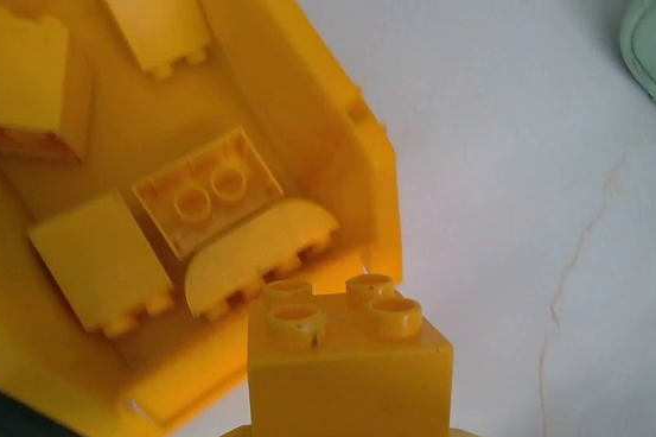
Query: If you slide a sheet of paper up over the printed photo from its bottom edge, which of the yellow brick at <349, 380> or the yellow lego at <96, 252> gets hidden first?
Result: the yellow brick
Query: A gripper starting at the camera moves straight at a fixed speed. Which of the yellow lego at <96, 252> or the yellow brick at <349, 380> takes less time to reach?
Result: the yellow brick
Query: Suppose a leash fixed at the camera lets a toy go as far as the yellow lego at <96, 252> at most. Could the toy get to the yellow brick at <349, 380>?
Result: yes
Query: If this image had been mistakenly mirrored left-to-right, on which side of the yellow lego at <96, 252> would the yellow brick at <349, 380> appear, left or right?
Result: left
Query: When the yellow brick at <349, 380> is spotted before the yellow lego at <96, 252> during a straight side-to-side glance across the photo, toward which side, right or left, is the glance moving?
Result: left
